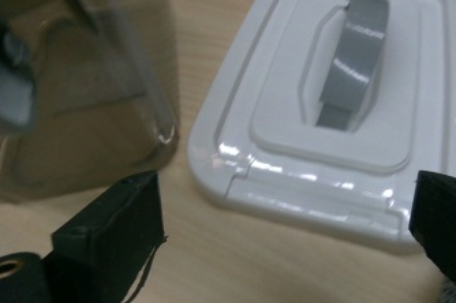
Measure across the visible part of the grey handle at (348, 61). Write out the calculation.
Real size ≈ 2.4 cm
Opposite edges: (334, 57), (374, 69)
Size in pixels = √((374 - 334)² + (69 - 57)²) = 42 px
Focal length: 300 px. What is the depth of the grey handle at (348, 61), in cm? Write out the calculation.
Distance = focal length × real size / size in pixels = 300 × 2.4 / 42 = 17.1 cm
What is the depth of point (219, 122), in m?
0.191
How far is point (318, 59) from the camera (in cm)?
22.2
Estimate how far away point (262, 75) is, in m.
0.215
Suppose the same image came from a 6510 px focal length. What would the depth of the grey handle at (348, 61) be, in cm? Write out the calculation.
Distance = focal length × real size / size in pixels = 6510 × 2.4 / 42 = 372.0 cm
